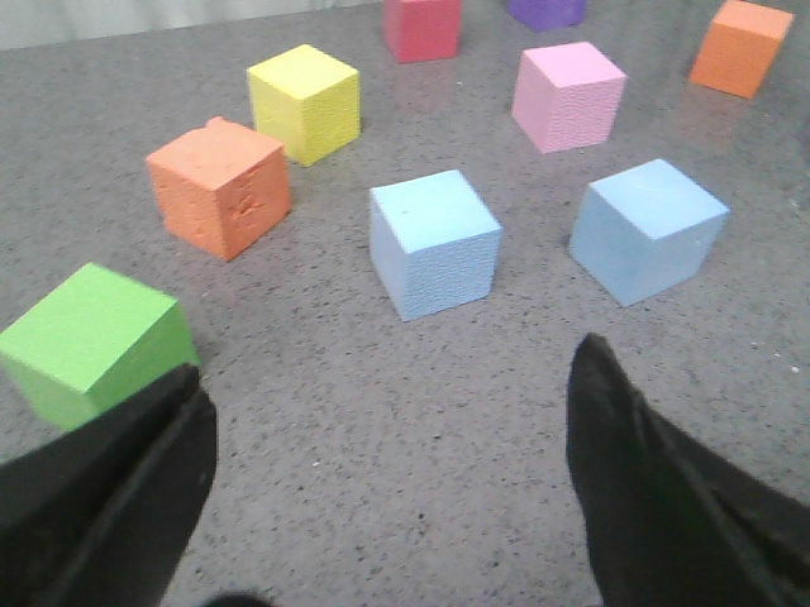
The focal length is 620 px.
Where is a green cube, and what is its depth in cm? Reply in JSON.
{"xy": [105, 334], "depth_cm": 29.5}
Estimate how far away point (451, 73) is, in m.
0.599
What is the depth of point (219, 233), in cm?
39.8
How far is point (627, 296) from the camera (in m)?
0.387
